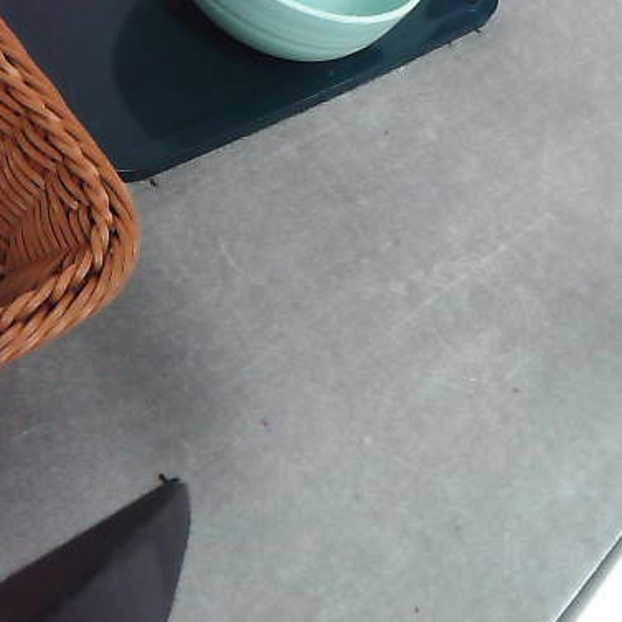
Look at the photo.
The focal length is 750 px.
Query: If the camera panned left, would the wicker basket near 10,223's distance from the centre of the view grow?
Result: no
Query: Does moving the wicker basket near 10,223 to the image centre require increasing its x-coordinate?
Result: yes
